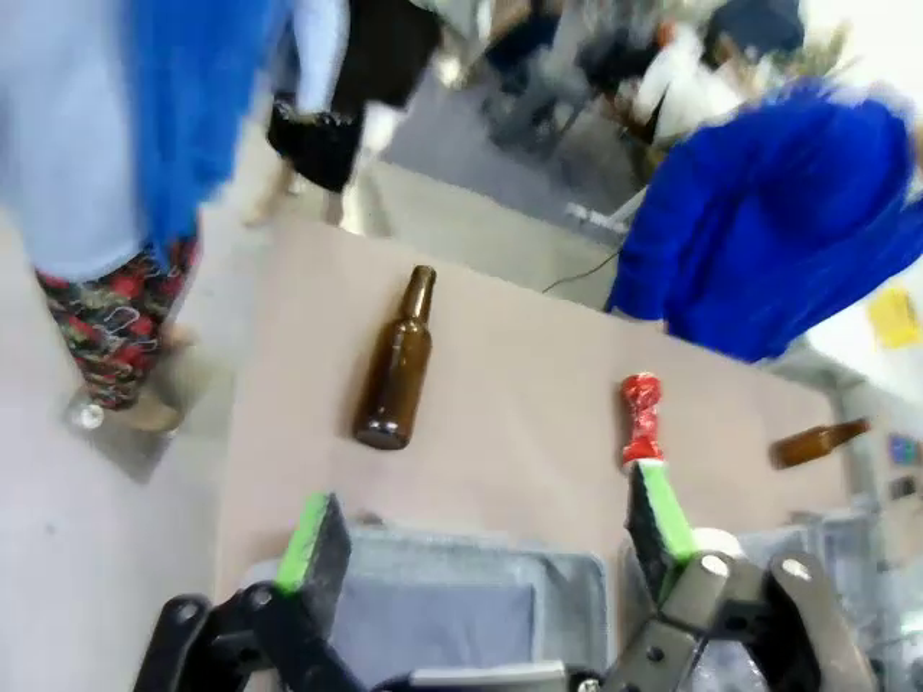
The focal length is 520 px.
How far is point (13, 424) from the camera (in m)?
0.968
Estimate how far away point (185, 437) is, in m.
1.196
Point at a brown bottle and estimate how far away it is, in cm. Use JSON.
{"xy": [385, 414], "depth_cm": 44.2}
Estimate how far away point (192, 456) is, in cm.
118.6
